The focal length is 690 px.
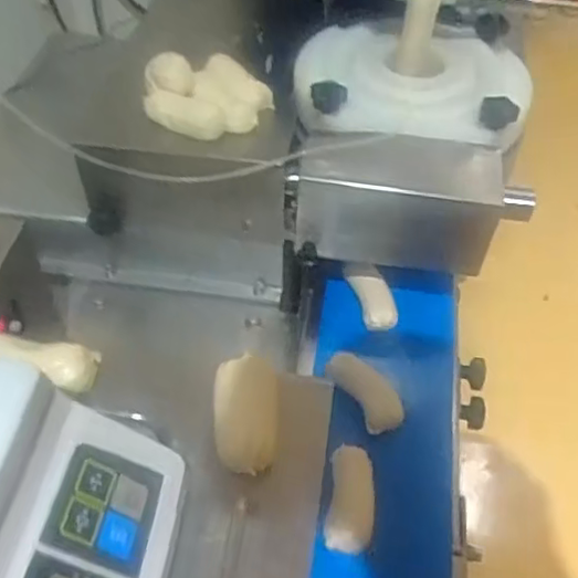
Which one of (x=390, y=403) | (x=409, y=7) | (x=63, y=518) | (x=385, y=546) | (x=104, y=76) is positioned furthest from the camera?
(x=104, y=76)

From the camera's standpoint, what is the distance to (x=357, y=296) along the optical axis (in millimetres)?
806

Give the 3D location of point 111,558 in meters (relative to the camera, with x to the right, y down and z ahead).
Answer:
(-0.097, 0.146, 0.371)

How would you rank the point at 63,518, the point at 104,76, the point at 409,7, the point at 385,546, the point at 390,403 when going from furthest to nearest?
the point at 104,76, the point at 409,7, the point at 390,403, the point at 385,546, the point at 63,518

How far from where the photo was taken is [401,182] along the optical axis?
0.66 meters

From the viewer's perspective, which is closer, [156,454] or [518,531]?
[156,454]

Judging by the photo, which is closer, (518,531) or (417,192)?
(417,192)

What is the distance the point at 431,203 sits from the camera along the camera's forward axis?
0.67 meters

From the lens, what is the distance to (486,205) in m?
0.65

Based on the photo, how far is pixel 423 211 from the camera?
67.6cm

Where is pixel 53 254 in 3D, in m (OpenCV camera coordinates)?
(-0.281, -0.041, 0.821)

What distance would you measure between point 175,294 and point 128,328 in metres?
0.07

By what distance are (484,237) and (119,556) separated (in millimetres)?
485

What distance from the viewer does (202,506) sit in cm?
44.5

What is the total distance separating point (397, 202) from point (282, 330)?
9.10 inches

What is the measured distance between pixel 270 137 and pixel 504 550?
1.12 meters

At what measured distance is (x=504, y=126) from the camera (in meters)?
0.72

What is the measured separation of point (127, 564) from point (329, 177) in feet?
1.31

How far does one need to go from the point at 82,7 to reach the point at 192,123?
1.21 m

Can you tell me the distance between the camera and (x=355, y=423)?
68.8 cm

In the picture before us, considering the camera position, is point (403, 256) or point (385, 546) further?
point (403, 256)

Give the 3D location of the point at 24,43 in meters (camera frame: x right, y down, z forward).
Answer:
(-0.691, -0.642, 1.810)

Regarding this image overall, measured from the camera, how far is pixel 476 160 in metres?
0.68
